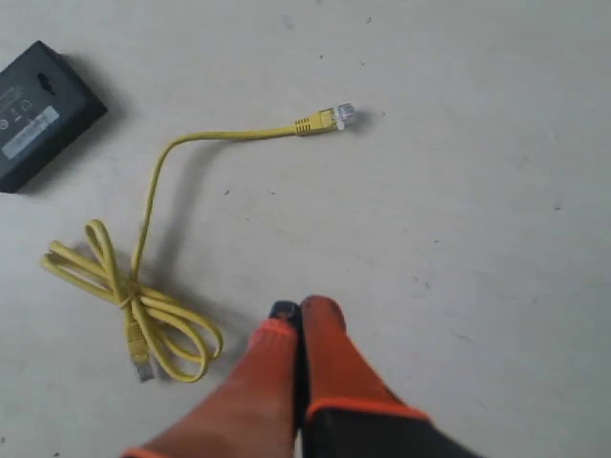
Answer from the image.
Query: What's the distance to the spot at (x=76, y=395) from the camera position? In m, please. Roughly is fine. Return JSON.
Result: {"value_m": 0.30}
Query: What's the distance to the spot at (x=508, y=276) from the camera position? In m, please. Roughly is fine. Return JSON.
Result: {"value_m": 0.30}
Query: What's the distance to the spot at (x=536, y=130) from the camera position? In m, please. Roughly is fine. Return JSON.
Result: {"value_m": 0.30}
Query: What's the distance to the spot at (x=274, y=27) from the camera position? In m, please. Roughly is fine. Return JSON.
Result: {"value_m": 0.31}
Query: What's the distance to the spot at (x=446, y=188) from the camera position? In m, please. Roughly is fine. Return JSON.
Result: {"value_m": 0.30}
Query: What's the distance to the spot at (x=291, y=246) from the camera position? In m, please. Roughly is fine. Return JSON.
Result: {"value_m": 0.30}
